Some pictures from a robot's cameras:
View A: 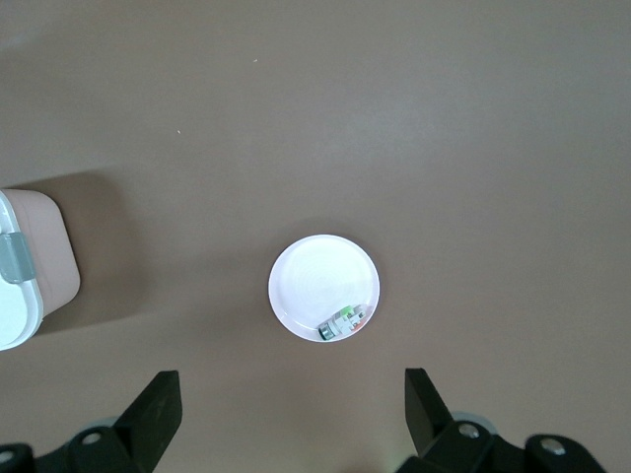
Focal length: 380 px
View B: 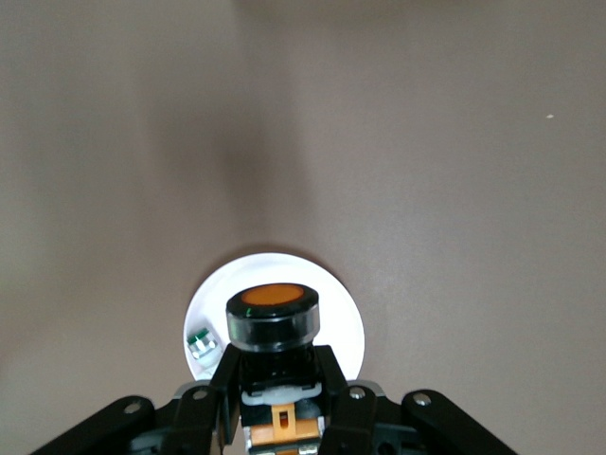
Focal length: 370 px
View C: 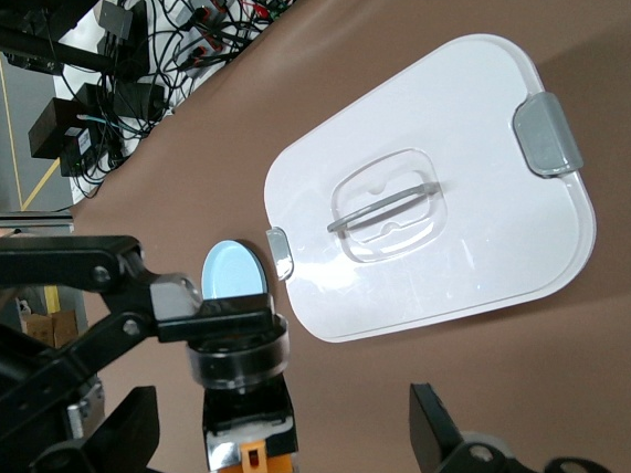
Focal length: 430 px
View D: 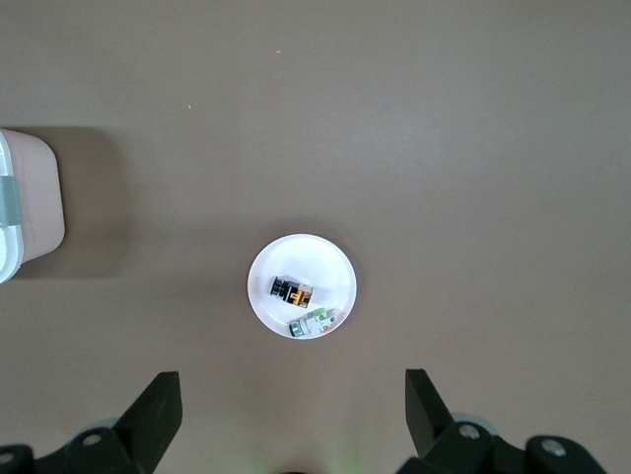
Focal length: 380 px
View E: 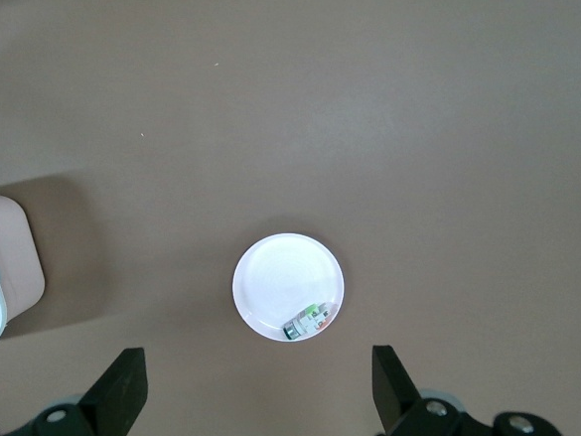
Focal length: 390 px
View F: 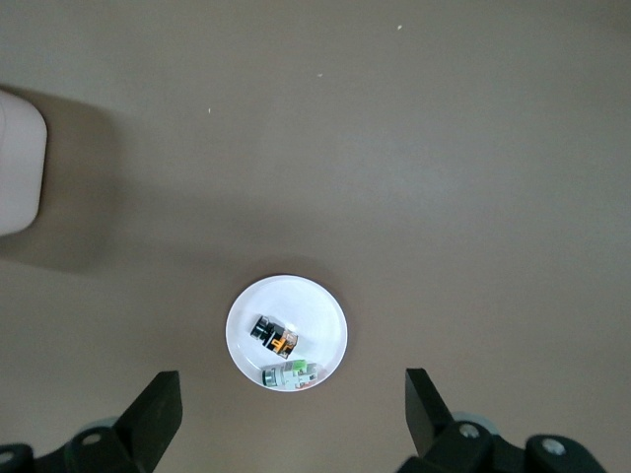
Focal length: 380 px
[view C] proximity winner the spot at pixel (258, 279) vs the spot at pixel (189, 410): the spot at pixel (258, 279)
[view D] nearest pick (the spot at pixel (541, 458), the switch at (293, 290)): the spot at pixel (541, 458)
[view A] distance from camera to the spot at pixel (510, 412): 680 mm
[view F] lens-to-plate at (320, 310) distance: 580 mm
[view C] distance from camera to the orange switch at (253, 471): 151 mm
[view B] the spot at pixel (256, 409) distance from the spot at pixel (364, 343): 261 mm
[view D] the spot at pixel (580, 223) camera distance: 637 mm
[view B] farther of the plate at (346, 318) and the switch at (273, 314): the plate
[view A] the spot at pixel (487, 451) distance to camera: 97 mm
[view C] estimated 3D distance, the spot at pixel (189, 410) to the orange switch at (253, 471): 876 mm
